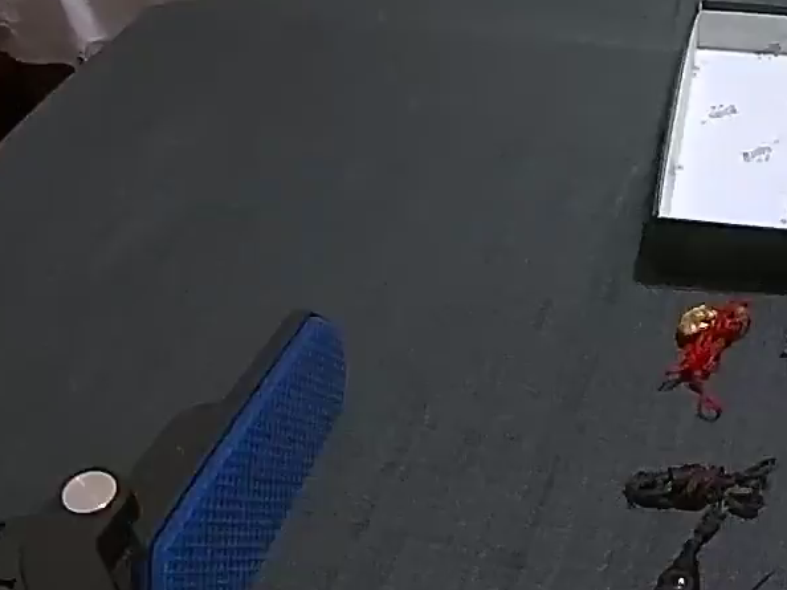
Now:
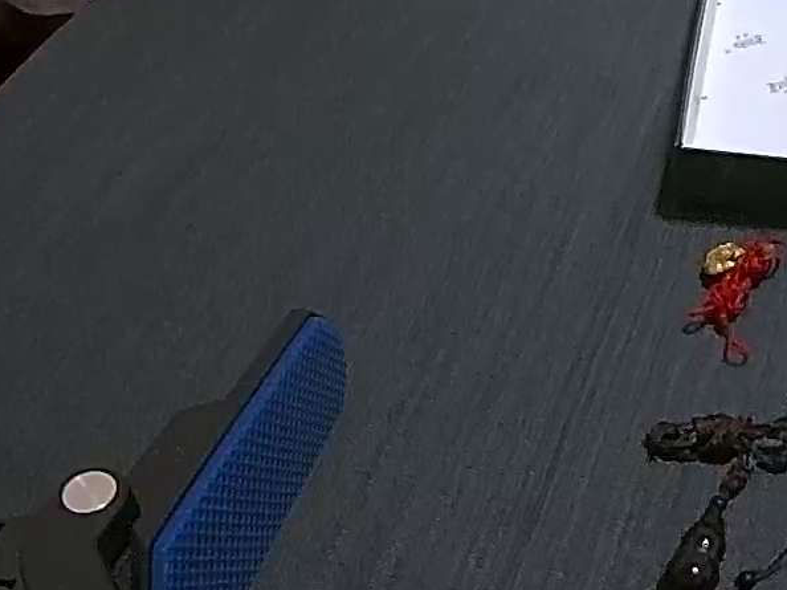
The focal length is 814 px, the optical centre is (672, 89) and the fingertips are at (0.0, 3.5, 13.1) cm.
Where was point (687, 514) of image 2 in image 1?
[663, 557]
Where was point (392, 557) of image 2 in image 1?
out of view
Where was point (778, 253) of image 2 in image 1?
[749, 315]
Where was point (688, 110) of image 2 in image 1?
[665, 179]
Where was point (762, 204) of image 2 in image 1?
[734, 269]
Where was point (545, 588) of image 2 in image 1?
out of view
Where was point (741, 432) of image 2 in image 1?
[714, 481]
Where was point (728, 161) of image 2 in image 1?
[702, 229]
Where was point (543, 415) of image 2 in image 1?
[528, 469]
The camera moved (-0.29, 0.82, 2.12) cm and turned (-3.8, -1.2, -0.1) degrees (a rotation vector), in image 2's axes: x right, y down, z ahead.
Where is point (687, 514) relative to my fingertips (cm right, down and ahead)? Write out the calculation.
In image 1: (663, 557)
Lens distortion: too large to triangulate
Depth ~ 24.2 cm
Right of the camera ~ 0.5 cm
Down from the camera ~ 14.0 cm
From the fingertips = (right, down, depth) - fingertips = (0.5, 14.0, 24.2) - (0.0, 3.5, 13.1) = (0.5, 10.5, 11.1) cm
Between the fingers? no
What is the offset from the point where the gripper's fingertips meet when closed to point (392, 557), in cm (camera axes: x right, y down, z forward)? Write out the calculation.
In image 1: out of view, so can't triangulate
Depth ~ 22.2 cm
Right of the camera ~ -9.1 cm
Down from the camera ~ 15.2 cm
From the fingertips = (right, down, depth) - fingertips = (-9.1, 15.2, 22.2) - (0.0, 3.5, 13.1) = (-9.1, 11.7, 9.1) cm
Between the fingers? no
